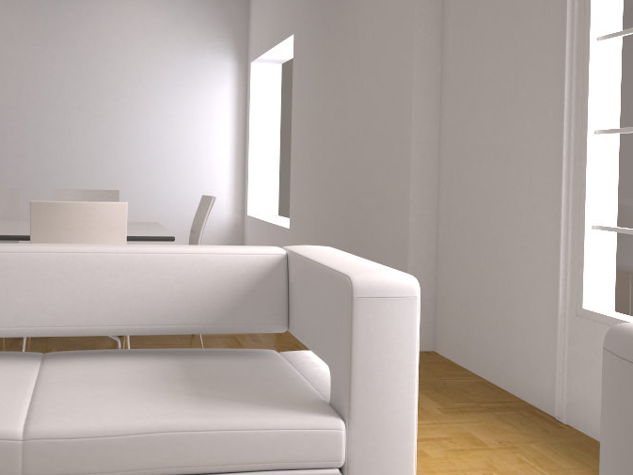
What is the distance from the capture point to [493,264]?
14.9 feet

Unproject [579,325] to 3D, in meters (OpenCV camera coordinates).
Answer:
(1.14, 0.38, 3.76)

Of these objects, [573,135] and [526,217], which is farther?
[526,217]

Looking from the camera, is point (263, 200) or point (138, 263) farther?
point (263, 200)

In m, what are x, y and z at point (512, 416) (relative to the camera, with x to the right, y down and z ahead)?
(0.89, 0.81, 3.96)

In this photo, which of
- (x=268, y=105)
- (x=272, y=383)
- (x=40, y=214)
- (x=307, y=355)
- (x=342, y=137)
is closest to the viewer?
(x=272, y=383)

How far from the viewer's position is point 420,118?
5159 millimetres

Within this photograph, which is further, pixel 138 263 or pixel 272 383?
pixel 138 263

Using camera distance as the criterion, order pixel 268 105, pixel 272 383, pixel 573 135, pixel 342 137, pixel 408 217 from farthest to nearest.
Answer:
pixel 268 105, pixel 342 137, pixel 408 217, pixel 573 135, pixel 272 383

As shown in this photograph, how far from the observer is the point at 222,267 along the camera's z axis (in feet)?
8.47

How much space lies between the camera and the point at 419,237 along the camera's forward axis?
17.1 ft

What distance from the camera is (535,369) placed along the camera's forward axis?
162 inches

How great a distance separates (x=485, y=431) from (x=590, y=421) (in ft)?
1.44

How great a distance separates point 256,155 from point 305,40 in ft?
9.78

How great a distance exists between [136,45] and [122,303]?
833cm

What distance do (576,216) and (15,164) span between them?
7.90m

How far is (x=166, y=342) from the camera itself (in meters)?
5.25

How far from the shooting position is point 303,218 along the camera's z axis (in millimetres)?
7763

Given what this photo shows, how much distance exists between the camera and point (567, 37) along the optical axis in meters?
3.75

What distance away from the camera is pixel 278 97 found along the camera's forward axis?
414 inches

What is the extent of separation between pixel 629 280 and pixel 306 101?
4616 millimetres

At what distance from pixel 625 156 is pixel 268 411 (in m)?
2.14

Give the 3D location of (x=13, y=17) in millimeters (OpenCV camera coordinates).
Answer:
(-3698, -2683, 9817)
